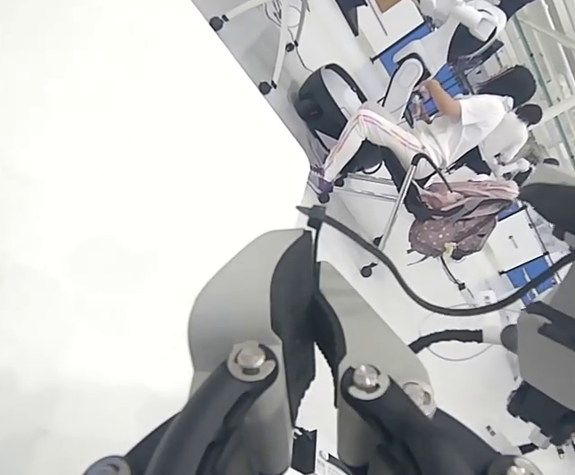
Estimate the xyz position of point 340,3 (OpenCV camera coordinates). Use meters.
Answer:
(0.261, -1.165, 2.161)

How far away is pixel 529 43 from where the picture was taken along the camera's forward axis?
17.555 feet

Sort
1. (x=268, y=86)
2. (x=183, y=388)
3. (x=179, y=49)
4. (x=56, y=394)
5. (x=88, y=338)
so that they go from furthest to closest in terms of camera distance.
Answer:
(x=268, y=86) > (x=179, y=49) > (x=183, y=388) > (x=88, y=338) > (x=56, y=394)

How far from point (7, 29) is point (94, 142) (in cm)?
9.6

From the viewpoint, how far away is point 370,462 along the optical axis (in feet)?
0.266

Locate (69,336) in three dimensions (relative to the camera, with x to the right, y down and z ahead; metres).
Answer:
(-0.126, 0.057, 0.248)

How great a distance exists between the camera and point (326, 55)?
3843 mm

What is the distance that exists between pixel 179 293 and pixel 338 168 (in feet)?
7.000

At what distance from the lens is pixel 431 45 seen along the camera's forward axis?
2565mm

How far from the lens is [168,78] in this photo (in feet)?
1.542

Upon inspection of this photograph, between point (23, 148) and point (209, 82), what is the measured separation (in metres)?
0.303

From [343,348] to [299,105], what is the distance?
2.670 m

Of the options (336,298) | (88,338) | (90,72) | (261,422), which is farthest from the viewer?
(90,72)

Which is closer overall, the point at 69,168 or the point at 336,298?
the point at 336,298

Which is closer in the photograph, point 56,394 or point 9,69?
point 56,394

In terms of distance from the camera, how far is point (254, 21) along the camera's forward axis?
2.833 m

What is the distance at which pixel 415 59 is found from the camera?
8.482 feet

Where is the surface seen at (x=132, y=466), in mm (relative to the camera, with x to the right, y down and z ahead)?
(-27, 40, 73)

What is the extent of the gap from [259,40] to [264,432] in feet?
9.737

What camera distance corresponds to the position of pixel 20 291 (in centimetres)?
23.8

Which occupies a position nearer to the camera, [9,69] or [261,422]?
[261,422]

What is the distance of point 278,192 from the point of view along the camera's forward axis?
1.841ft

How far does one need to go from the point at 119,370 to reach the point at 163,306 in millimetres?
63
